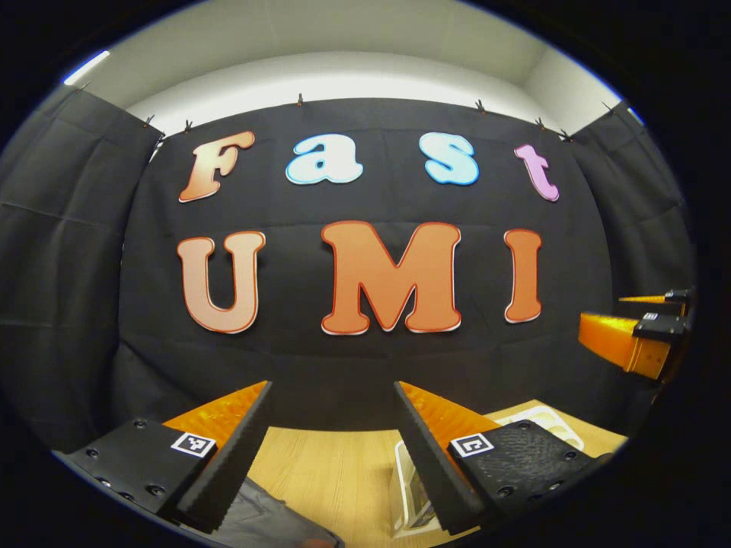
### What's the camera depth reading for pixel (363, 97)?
approx. 72.2 cm

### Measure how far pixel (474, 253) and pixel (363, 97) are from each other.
approx. 77.4 cm

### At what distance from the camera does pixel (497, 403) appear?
approx. 66.1 cm

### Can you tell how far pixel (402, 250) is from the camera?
approx. 66.5 cm

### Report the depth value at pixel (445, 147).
approx. 69.0 cm

